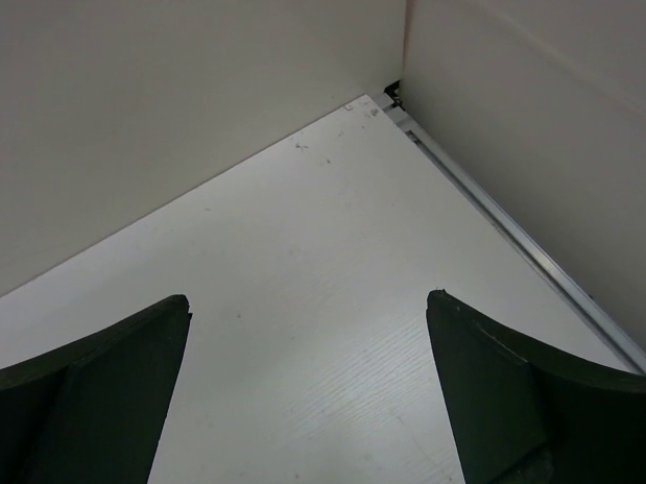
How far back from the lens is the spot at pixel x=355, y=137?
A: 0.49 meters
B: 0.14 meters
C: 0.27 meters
A
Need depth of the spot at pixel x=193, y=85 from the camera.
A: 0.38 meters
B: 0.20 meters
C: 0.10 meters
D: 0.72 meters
A
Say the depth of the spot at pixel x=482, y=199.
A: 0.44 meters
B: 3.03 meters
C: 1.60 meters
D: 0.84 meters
A
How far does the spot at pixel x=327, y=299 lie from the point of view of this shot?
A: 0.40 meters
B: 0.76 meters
A
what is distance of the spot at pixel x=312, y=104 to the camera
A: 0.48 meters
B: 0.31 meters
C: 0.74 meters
A
